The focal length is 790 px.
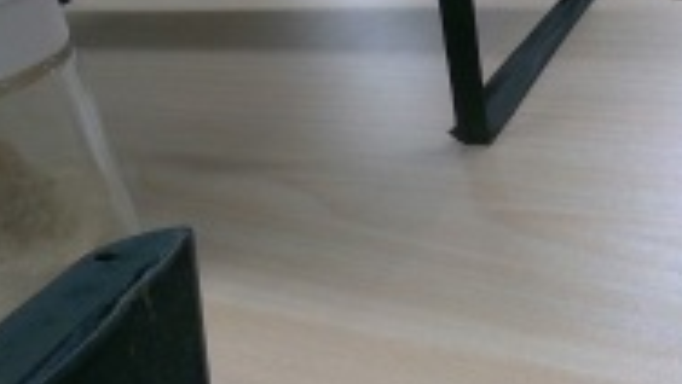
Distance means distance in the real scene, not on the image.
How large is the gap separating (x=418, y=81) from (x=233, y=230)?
158 mm

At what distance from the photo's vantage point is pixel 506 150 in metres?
0.34

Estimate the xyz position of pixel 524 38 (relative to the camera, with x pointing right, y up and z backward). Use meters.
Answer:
(0.111, 0.093, -0.468)

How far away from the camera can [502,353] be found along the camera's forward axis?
23.2 cm

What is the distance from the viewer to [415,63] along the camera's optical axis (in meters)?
0.46

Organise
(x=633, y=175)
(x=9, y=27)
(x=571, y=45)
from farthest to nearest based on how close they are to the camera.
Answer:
(x=571, y=45) → (x=633, y=175) → (x=9, y=27)

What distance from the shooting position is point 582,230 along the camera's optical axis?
0.28 m

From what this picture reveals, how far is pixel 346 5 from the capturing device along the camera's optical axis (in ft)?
1.95

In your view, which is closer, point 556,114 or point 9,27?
point 9,27

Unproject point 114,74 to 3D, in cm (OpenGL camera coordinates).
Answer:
(-14.1, 7.5, -52.8)

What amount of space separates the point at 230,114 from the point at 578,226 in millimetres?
217

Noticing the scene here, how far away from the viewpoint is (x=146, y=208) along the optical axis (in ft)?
1.16

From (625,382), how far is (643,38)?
0.29 m

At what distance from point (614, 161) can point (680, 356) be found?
0.12 m

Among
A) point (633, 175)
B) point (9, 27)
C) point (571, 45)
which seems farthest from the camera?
point (571, 45)

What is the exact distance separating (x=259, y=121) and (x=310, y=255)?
141 mm

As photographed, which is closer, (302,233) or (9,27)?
(9,27)

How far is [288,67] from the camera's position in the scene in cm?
48.8

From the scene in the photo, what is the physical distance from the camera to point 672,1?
49.0 centimetres

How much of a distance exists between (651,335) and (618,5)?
334 mm

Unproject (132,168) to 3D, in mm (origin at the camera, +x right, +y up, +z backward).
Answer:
(-97, 11, -392)

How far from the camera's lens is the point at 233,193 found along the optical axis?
35.1cm

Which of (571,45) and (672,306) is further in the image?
(571,45)
